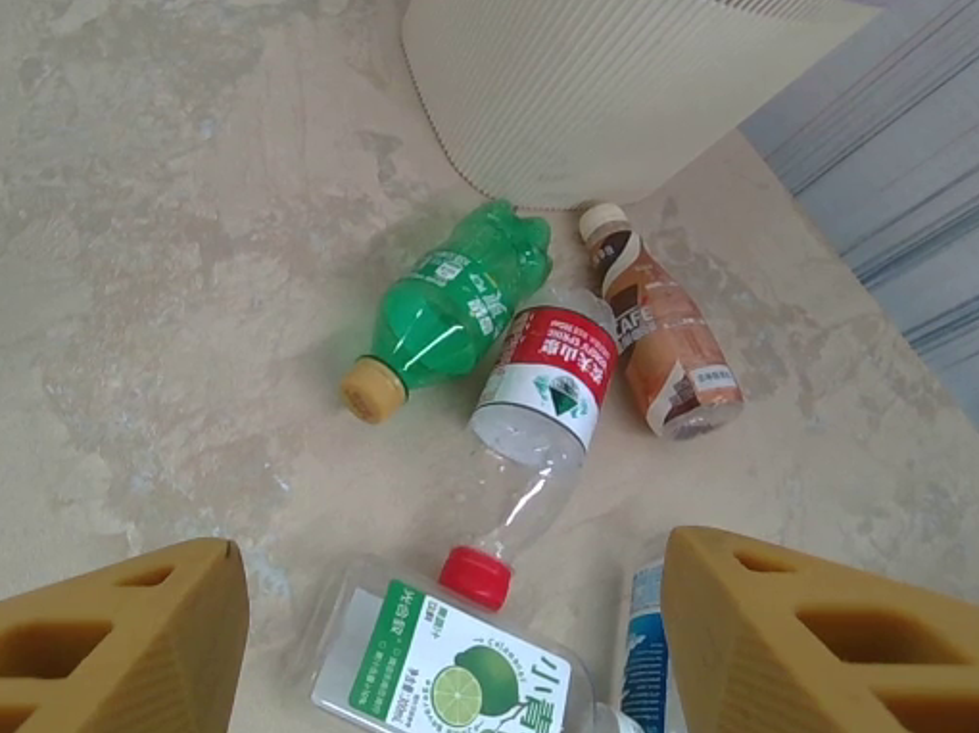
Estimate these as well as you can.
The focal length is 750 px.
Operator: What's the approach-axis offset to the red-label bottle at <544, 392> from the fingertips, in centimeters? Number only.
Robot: 24.6
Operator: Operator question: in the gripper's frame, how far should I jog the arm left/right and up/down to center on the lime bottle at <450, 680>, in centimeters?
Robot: 0.2 to the right, then 20.9 down
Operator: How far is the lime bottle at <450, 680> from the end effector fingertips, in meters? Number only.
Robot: 0.251
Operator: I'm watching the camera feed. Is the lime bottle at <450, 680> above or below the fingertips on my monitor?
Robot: below
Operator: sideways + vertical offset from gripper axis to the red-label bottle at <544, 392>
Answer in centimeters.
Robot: 4.9 to the right, then 13.8 down
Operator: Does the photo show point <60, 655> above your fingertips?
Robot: no
